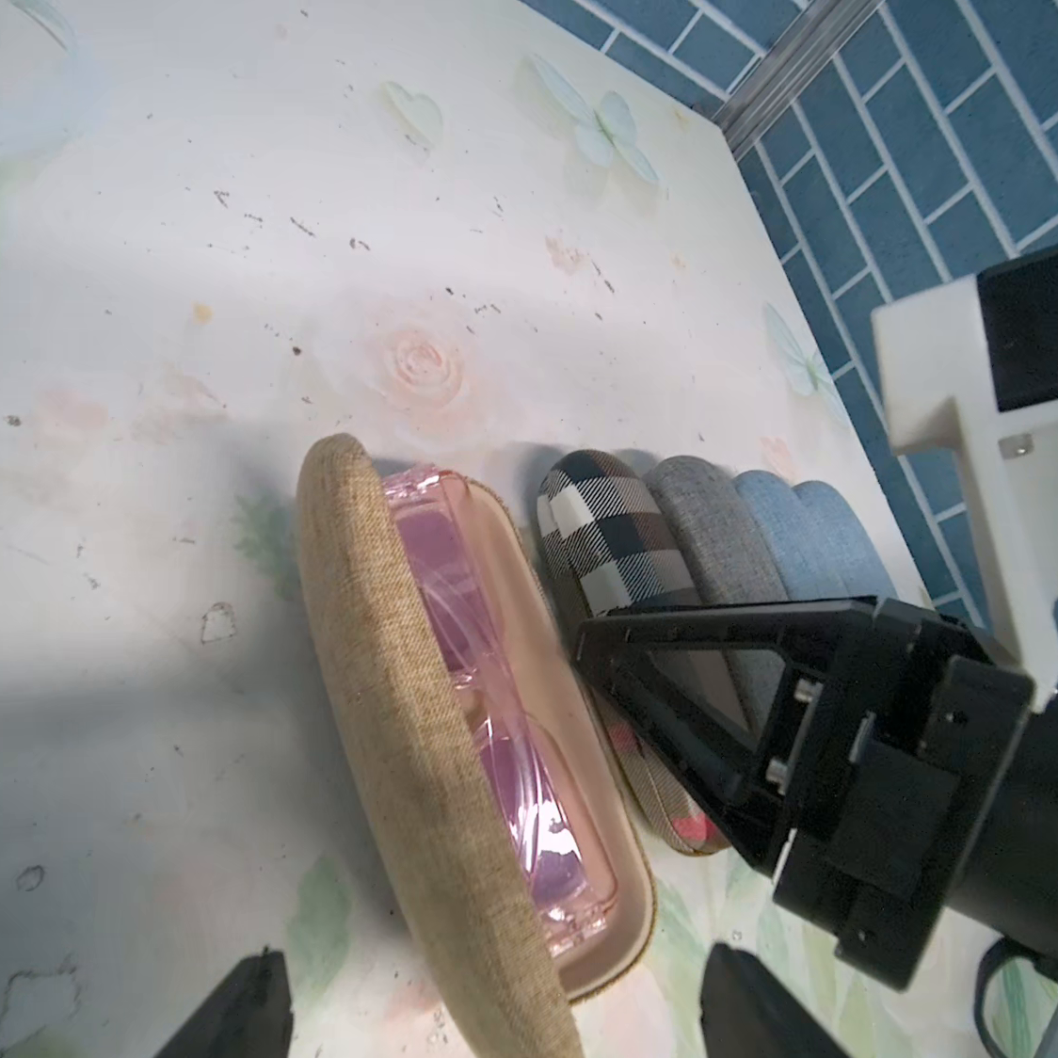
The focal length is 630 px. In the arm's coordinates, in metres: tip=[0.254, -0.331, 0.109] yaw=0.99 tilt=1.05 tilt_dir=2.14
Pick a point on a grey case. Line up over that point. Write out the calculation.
Grey case: pixel (708, 545)
Going straight down, the gripper lands at: (279, 949)
Gap right in the image ≈ 0.156 m
Gap up in the image ≈ 0.148 m
Image right, in the arm's axes = (cos(yaw), sin(yaw)) = (cos(0.99), sin(0.99)) = (0.549, 0.836)
Image up, in the arm's axes = (-sin(yaw), cos(yaw)) = (-0.836, 0.549)
Move = gap right × image right + gap up × image up = 0.156 × (0.549, 0.836) + 0.148 × (-0.836, 0.549) = (-0.038, 0.212) m
Target = tip + move = (0.254, -0.331) + (-0.038, 0.212) = (0.216, -0.119) m
Length of the move = √((-0.038)² + 0.212²) = 0.215 m
Lined up before moving (within 0.02 m)? 0.215 ≥ 0.02, so no
